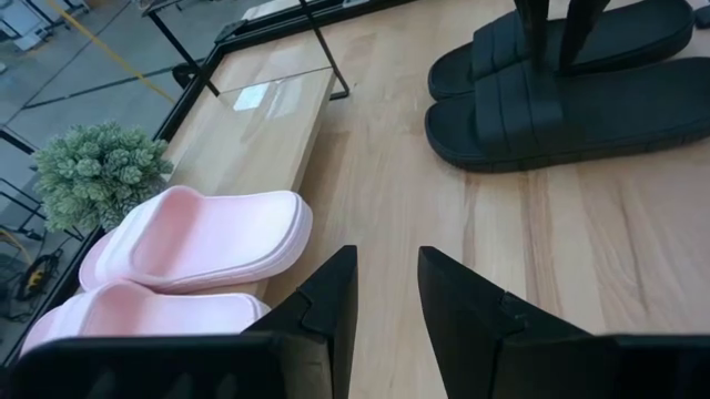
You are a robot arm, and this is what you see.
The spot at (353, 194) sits 0.387 m from the camera.
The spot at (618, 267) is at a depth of 0.252 m.
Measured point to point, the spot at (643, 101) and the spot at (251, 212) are 0.345 m apart.
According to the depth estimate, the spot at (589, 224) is 0.277 m from the camera.
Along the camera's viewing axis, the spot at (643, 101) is 0.291 m out.
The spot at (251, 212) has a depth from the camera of 0.323 m.
